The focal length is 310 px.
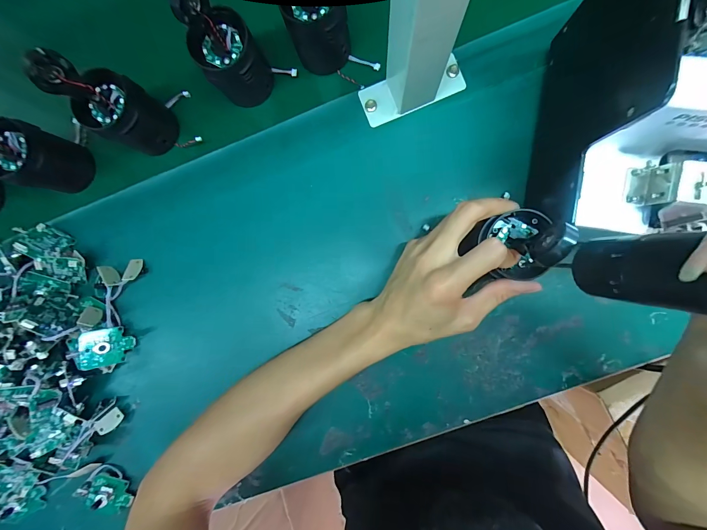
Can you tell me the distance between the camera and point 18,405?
0.29 meters

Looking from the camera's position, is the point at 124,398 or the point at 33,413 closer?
the point at 33,413

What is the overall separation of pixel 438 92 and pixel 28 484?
1.885 ft

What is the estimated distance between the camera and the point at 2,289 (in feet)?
0.96

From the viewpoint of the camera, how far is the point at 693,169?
0.19 m

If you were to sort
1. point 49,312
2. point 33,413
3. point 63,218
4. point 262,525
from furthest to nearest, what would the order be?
point 262,525 → point 63,218 → point 49,312 → point 33,413

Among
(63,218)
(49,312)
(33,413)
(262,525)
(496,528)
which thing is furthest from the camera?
(262,525)

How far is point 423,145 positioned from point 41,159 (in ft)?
1.28

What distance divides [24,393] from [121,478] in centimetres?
12.5

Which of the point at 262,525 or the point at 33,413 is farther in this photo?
the point at 262,525

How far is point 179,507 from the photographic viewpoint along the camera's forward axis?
9.59 inches

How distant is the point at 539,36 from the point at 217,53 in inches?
11.59

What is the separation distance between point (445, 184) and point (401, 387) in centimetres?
23.7

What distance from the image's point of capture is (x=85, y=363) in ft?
0.99

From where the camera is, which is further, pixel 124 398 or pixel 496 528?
pixel 124 398

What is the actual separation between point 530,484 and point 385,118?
43.0 centimetres

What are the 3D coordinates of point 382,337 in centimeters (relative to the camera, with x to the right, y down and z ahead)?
(2.4, 6.1, 26.0)

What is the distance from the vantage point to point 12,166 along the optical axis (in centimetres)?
29.1

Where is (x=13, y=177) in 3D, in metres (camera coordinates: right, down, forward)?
(-0.321, -0.083, 0.293)

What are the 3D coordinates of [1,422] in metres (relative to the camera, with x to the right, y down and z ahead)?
(-0.325, 0.146, 0.286)

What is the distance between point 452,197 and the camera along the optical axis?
0.38 meters

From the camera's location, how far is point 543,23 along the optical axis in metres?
0.28

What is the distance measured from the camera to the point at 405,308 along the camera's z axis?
0.817ft
